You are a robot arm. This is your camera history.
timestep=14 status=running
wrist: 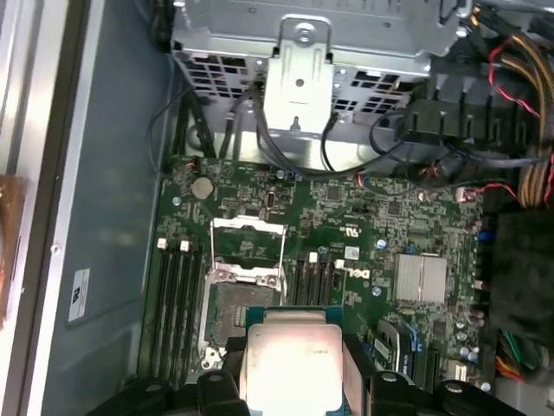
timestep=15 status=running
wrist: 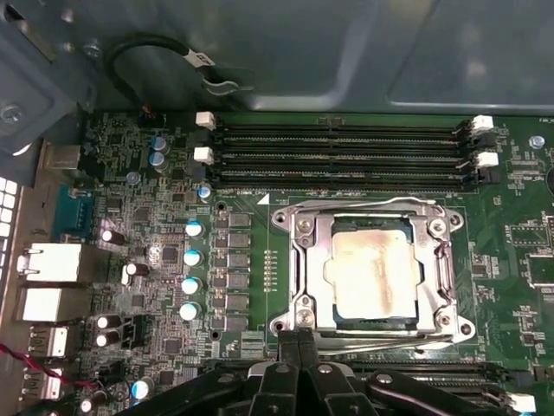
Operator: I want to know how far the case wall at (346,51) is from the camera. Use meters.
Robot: 0.153 metres
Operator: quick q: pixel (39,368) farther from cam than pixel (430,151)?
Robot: nope
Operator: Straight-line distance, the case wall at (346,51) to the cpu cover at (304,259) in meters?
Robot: 0.100 metres
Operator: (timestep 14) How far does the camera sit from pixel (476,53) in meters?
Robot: 0.243 metres
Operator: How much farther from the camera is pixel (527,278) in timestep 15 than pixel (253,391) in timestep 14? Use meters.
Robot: 0.029 metres
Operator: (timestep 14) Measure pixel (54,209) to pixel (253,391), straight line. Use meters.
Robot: 0.131 metres
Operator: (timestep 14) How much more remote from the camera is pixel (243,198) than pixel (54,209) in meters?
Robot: 0.152 metres
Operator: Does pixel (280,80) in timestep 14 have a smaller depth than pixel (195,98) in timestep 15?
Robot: nope
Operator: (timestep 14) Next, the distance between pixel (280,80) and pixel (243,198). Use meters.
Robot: 0.117 metres
